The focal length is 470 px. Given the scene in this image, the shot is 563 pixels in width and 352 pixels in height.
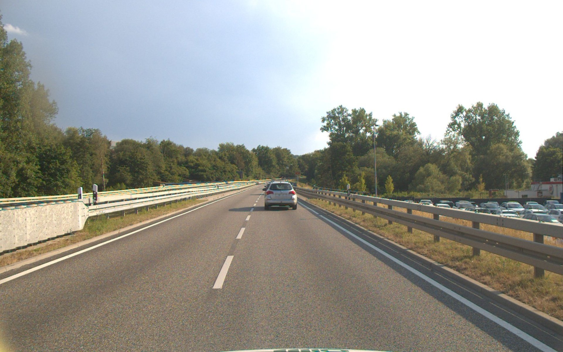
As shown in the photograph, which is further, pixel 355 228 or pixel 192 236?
pixel 355 228

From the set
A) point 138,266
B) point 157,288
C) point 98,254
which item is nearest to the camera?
point 157,288

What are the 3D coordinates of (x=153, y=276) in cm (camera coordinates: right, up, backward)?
(-220, -163, -787)

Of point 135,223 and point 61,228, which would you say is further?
point 135,223

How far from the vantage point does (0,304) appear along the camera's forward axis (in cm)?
589

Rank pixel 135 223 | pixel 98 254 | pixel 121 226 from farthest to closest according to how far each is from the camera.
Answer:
pixel 135 223
pixel 121 226
pixel 98 254

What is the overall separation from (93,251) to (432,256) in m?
7.32

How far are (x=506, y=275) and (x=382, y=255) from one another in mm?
3515

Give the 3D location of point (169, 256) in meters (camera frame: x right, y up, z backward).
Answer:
(-2.49, -1.68, -10.06)

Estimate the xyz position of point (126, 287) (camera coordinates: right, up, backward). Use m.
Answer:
(-2.37, -1.62, -7.02)

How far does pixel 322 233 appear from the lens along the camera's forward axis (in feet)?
50.1

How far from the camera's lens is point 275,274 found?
8119mm

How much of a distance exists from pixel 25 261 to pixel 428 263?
7767 millimetres

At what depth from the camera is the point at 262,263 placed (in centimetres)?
914

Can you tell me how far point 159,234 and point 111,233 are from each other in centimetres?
140

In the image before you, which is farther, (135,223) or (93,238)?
(135,223)

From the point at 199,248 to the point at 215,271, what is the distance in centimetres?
321

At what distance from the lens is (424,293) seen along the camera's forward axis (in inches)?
263

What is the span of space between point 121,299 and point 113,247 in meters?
5.62

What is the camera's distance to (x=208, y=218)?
22494 mm

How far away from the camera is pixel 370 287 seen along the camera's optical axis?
23.5 feet

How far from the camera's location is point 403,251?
10.5 m

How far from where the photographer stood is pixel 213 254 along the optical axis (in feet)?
34.0
